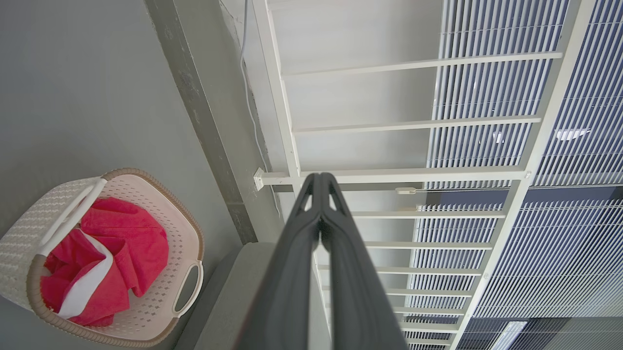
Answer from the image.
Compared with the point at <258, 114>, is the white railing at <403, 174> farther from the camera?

Nope.

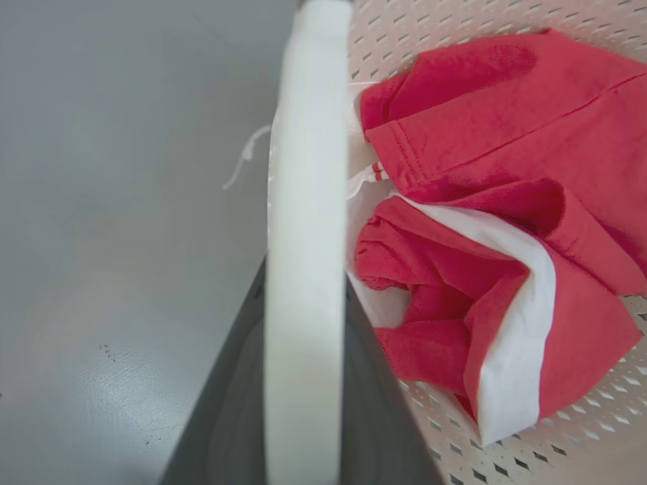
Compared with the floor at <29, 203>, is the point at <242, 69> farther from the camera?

Yep.

